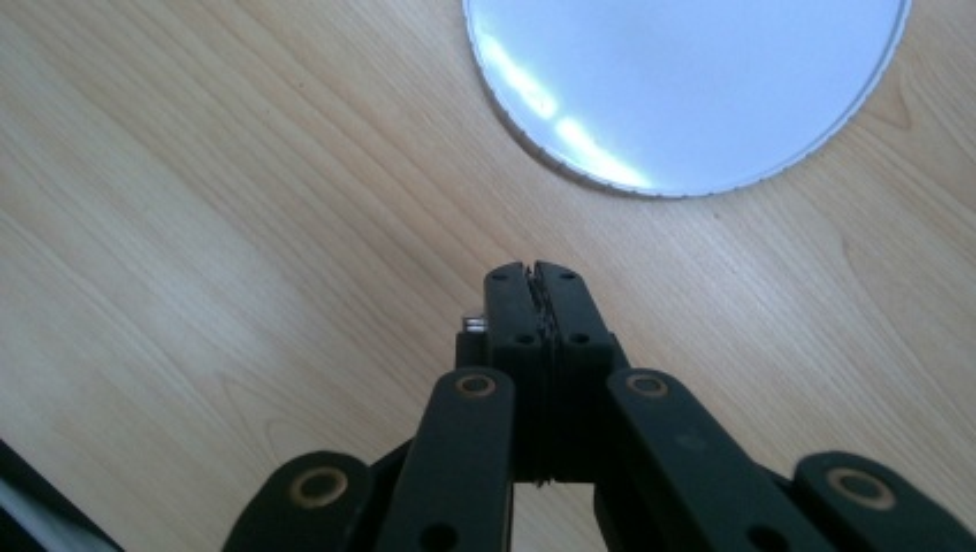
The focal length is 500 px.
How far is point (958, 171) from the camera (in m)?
0.203
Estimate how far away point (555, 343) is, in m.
0.086
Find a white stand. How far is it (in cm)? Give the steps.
Location: (691, 93)
Edges: (493, 98), (866, 98)
Apparent span = 866 - 493 = 373 px
Real span: about 14.3 cm
Distance = focal length * real span / apparent span = 500 * 14.3 / 373 = 19.2 cm
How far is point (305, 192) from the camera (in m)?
0.217
